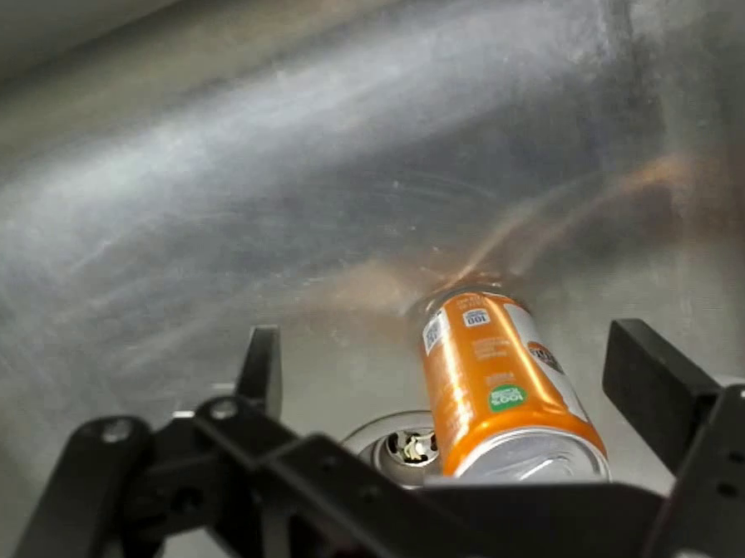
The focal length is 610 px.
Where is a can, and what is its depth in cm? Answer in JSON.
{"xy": [513, 428], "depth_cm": 20.4}
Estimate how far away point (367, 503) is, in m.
0.08
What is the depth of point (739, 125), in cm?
22.8
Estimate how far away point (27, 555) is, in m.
0.08
